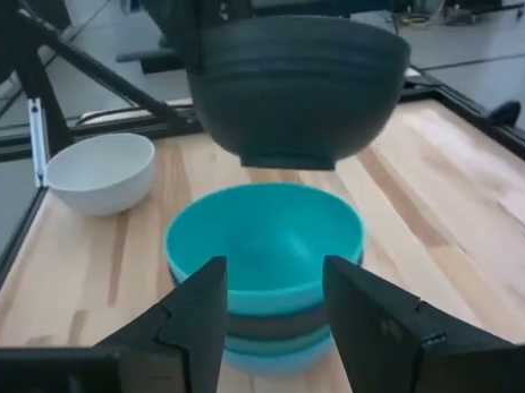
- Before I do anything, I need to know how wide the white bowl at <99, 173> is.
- 14.5 centimetres.
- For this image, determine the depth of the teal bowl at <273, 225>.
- 35.2 centimetres.
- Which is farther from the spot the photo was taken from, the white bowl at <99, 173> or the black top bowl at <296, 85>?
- The white bowl.
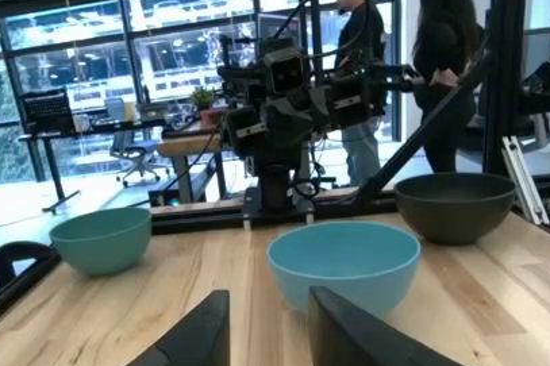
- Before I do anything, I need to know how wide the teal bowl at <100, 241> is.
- 13.2 centimetres.
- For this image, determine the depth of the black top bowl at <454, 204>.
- 53.9 centimetres.
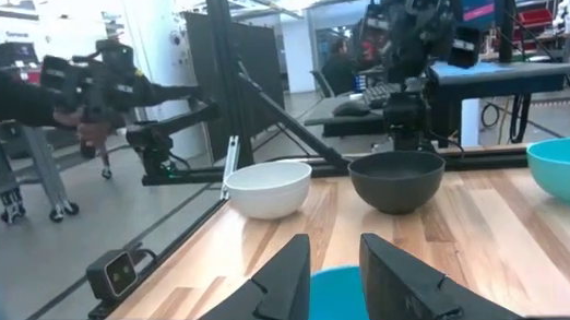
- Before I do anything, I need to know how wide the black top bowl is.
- 12.6 centimetres.
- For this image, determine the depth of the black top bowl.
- 51.6 centimetres.
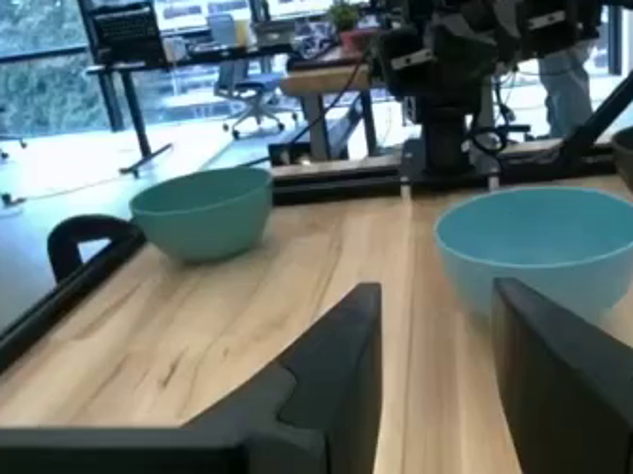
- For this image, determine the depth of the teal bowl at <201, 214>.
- 60.3 centimetres.
